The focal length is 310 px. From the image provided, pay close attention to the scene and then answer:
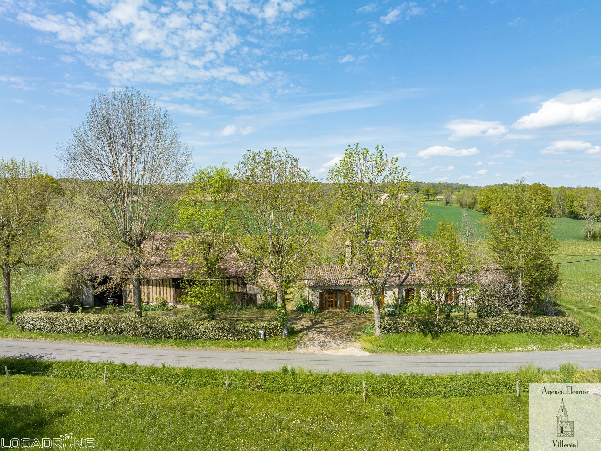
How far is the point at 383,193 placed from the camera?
2378 centimetres

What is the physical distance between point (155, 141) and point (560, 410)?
1174 inches

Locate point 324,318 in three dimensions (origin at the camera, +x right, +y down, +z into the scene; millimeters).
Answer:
(2144, 8458, 27968)

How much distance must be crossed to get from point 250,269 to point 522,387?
20.3 metres

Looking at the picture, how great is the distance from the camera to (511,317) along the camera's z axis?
2363 cm

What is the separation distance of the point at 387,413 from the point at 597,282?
3866 cm

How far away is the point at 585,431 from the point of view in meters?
13.5

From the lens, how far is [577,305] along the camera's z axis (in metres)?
29.8

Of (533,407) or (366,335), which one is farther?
(366,335)

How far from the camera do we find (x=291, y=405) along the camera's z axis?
15.3 meters

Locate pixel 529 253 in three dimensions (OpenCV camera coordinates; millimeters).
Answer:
(18065, 2245, 24376)

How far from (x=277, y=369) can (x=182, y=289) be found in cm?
1295

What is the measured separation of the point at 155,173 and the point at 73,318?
12.7m

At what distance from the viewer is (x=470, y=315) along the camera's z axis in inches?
1097

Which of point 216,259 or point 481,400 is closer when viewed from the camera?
point 481,400

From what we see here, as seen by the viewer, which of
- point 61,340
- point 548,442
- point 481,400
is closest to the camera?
point 548,442

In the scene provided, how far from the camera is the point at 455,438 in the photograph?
13.3m

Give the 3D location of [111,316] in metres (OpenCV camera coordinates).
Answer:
(-14.61, 7.06, 23.83)

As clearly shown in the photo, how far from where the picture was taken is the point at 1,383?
17.0 m

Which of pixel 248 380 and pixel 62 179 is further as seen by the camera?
pixel 62 179

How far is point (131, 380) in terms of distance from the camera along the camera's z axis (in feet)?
56.8

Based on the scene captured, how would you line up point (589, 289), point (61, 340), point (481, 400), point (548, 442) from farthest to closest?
point (589, 289) → point (61, 340) → point (481, 400) → point (548, 442)

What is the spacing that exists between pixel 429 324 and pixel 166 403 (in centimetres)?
1803
